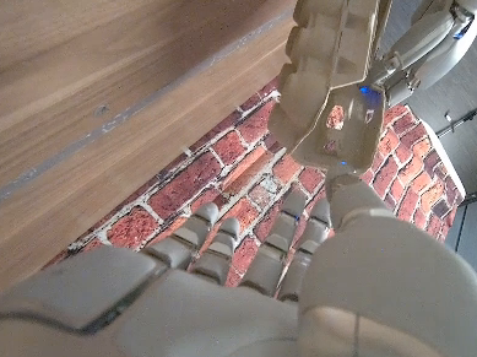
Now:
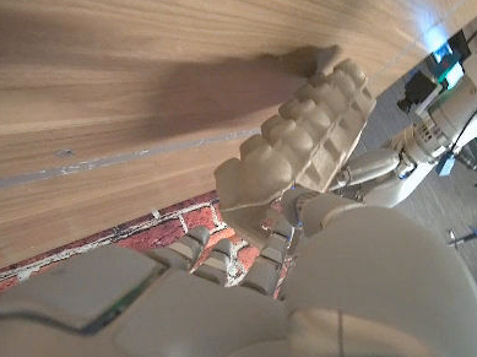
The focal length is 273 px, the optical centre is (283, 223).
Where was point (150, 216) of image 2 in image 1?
[183, 155]
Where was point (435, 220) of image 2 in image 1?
[474, 77]
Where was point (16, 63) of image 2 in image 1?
[36, 22]
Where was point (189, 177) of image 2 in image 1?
[209, 104]
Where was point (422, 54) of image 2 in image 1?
out of view
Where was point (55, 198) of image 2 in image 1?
[104, 159]
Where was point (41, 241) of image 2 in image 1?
[103, 202]
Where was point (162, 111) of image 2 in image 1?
[172, 33]
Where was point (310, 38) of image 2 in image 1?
out of view
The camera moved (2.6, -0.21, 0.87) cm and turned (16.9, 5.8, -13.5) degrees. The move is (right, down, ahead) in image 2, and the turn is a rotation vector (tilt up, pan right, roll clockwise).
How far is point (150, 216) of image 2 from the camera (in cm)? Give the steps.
In image 1: (183, 155)
Lens distortion: small, but non-square pixels can throw off triangulation
Depth by eye ~ 61.4 cm
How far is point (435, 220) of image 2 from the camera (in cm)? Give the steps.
In image 1: (474, 77)
Lens distortion: small, but non-square pixels can throw off triangulation
Depth by eye ~ 203.5 cm
